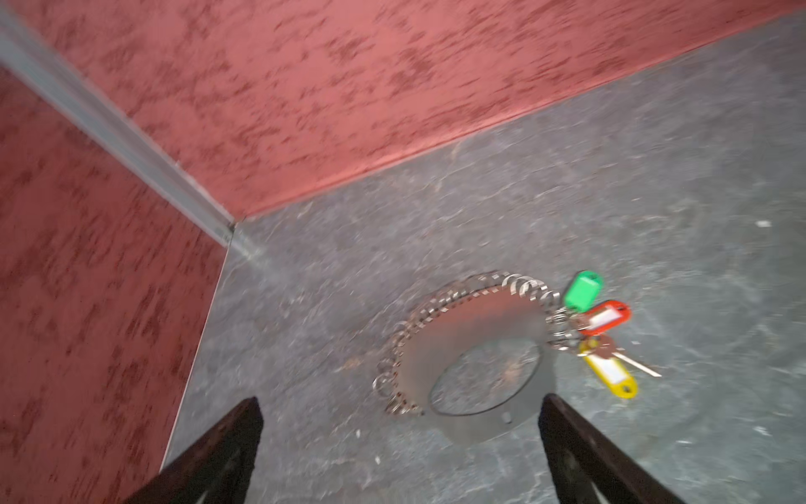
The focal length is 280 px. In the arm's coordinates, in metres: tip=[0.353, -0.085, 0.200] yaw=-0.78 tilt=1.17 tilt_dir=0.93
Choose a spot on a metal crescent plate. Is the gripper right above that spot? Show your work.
Metal crescent plate: at (499, 316)
Going straight down, the gripper lands at: (466, 462)
Offset right in the image: about 0.052 m
Offset up in the image: about 0.116 m
Image right, in the arm's axes = (cos(yaw), sin(yaw)) = (cos(-0.78), sin(-0.78)) = (0.711, -0.703)
Image up, in the arm's axes = (-sin(yaw), cos(yaw)) = (0.703, 0.711)
Move = offset right * image right + offset up * image up = 0.052 * (0.711, -0.703) + 0.116 * (0.703, 0.711) = (0.119, 0.046) m
Goal = tip + move = (0.353, -0.085) + (0.119, 0.046) = (0.472, -0.039) m
Distance to move = sqrt(0.119^2 + 0.046^2) = 0.128 m
Lined up (within 0.02 m)? 0.128 >= 0.02, so no
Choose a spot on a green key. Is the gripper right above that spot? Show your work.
Green key: at (586, 286)
Going straight down, the gripper lands at: (466, 462)
Offset right in the image: about 0.139 m
Offset up in the image: about 0.131 m
Image right, in the arm's axes = (cos(yaw), sin(yaw)) = (cos(-0.78), sin(-0.78)) = (0.711, -0.703)
Image up, in the arm's axes = (-sin(yaw), cos(yaw)) = (0.703, 0.711)
Move = offset right * image right + offset up * image up = 0.139 * (0.711, -0.703) + 0.131 * (0.703, 0.711) = (0.191, -0.005) m
Goal = tip + move = (0.353, -0.085) + (0.191, -0.005) = (0.544, -0.090) m
Distance to move = sqrt(0.191^2 + (-0.005)^2) = 0.191 m
Lined up (within 0.02 m)? 0.191 >= 0.02, so no
